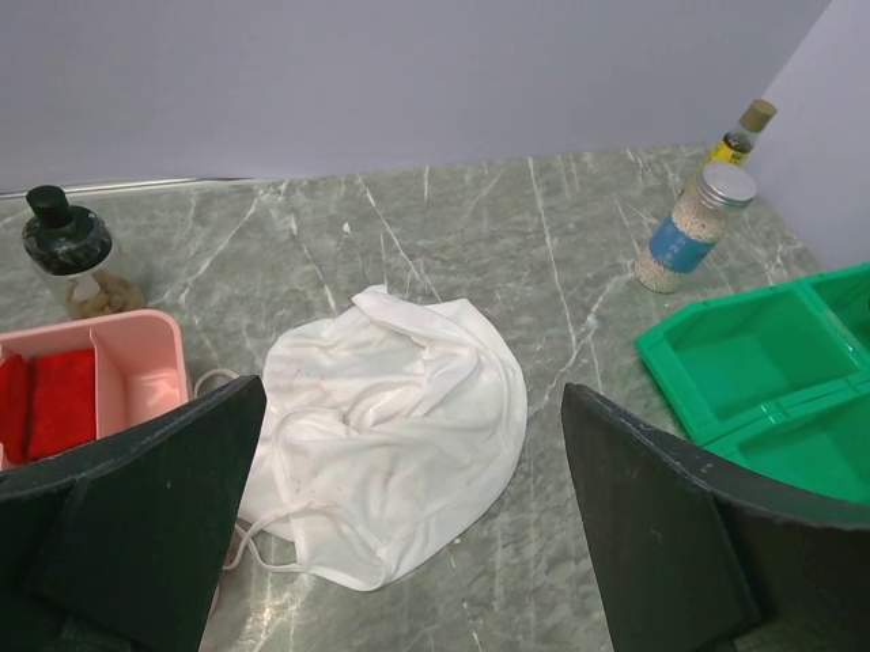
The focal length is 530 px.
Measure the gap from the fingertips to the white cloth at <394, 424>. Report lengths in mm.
About 315mm.

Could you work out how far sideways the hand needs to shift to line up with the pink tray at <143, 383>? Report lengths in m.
I'd say 0.253m to the left.

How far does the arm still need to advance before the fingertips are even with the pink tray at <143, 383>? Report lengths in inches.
That'd be 6.9in.

